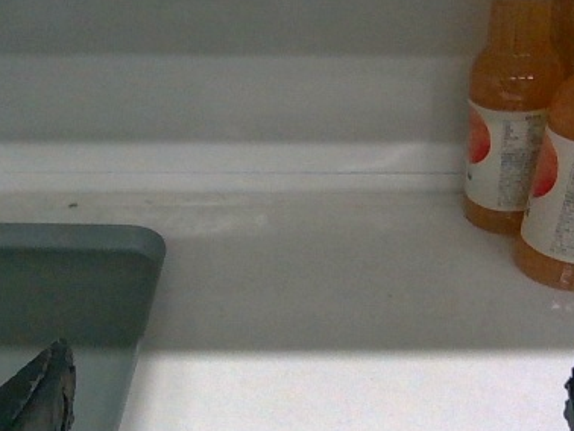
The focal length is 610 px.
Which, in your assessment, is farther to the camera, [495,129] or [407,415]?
[495,129]

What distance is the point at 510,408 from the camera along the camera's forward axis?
0.329m

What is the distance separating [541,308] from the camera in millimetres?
405

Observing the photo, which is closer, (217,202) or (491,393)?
(491,393)

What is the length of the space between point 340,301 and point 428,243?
0.336ft

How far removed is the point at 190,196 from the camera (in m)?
0.527

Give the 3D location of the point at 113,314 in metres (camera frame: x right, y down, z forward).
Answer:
(-0.109, 0.062, 0.380)

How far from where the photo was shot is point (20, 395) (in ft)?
0.269

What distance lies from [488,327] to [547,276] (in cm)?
7.0

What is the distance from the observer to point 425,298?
0.414m

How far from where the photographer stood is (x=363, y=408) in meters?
0.325

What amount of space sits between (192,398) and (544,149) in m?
0.272

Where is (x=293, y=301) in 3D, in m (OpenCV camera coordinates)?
(0.004, 0.057, 0.407)

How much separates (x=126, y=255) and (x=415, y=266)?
0.209 metres

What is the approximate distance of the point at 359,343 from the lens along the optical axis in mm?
371

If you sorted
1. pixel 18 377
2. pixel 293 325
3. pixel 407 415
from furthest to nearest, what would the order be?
pixel 293 325
pixel 407 415
pixel 18 377

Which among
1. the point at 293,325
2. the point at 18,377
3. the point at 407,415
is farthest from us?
the point at 293,325

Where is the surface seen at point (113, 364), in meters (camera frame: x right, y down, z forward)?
(-0.098, 0.084, 0.340)

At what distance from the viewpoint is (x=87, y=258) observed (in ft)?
1.423

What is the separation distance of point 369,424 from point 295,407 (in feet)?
0.130

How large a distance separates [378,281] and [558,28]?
8.33 inches

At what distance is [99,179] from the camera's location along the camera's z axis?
52.7cm
